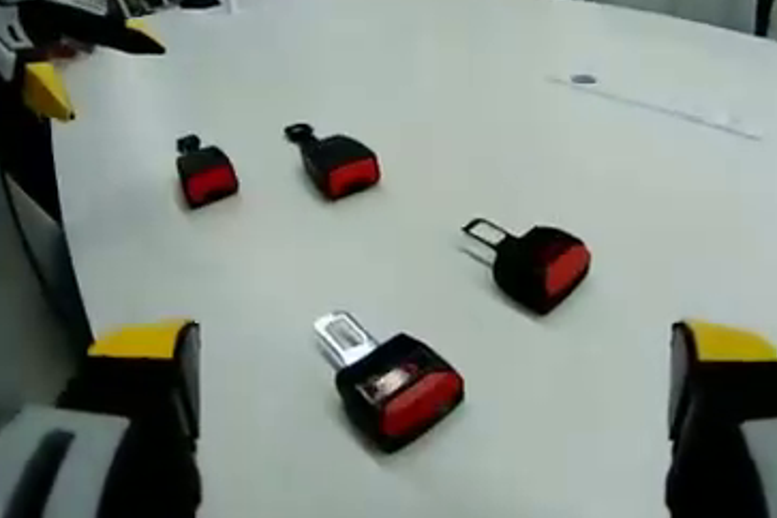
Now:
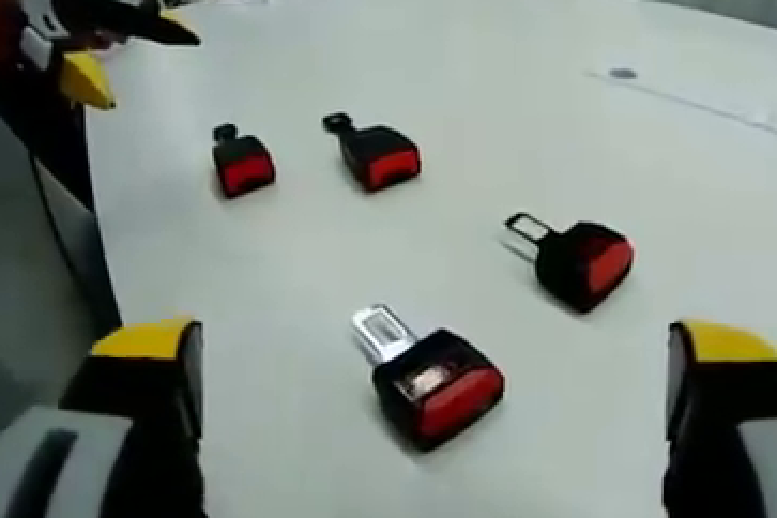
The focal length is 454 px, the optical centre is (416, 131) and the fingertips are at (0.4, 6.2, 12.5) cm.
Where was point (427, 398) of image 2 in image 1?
[389, 400]
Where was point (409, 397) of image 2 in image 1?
[371, 399]
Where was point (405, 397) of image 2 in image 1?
[367, 399]
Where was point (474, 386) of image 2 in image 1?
[434, 388]
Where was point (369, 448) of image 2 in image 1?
[334, 450]
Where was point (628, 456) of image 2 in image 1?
[596, 457]
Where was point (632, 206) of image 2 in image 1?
[589, 209]
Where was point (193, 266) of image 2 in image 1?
[158, 276]
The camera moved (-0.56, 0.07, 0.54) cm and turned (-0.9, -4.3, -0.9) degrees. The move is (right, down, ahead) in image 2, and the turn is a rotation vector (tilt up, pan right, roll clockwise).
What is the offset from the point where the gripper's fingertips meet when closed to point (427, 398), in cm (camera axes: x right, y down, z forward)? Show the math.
Match in image 1: (389, 400)
Lens distortion: too large to triangulate
Estimated depth ≈ 16.9 cm
Right of the camera ≈ 0.5 cm
Down from the camera ≈ 11.4 cm
Offset = (right, down, depth) − fingertips = (0.5, 11.4, 16.9) − (0.4, 6.2, 12.5) = (0.1, 5.2, 4.4) cm
Would the fingertips close on that exact spot? no
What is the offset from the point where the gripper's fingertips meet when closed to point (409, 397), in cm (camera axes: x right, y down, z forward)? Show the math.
Match in image 1: (371, 399)
Lens distortion: too large to triangulate
Estimated depth ≈ 17.1 cm
Right of the camera ≈ -0.3 cm
Down from the camera ≈ 11.4 cm
Offset = (right, down, depth) − fingertips = (-0.3, 11.4, 17.1) − (0.4, 6.2, 12.5) = (-0.7, 5.2, 4.6) cm
Would the fingertips close on that exact spot? no
